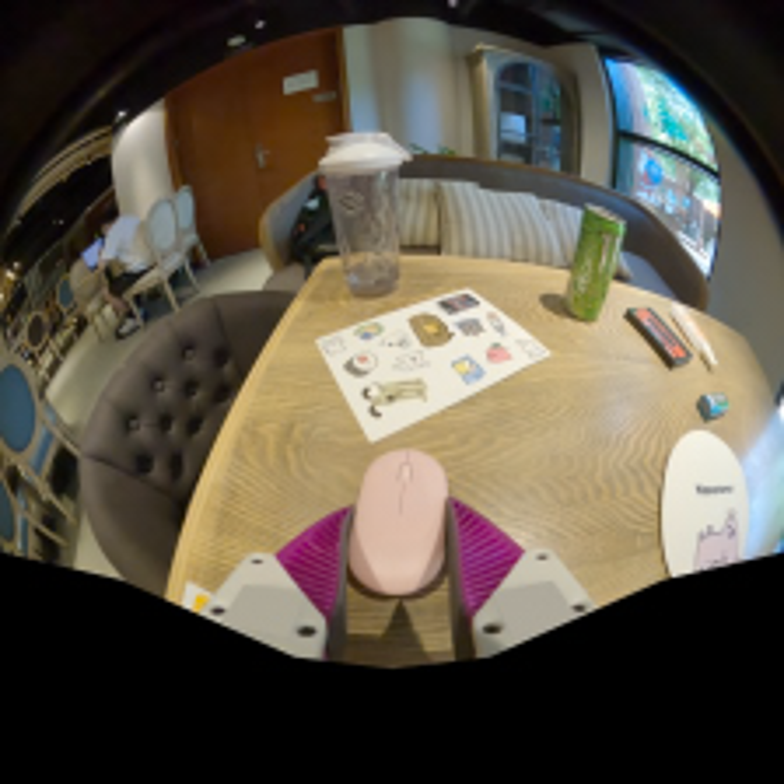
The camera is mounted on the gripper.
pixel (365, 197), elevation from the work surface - 13.7 centimetres
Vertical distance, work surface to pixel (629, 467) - 0.0 centimetres
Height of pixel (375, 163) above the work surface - 17.7 centimetres
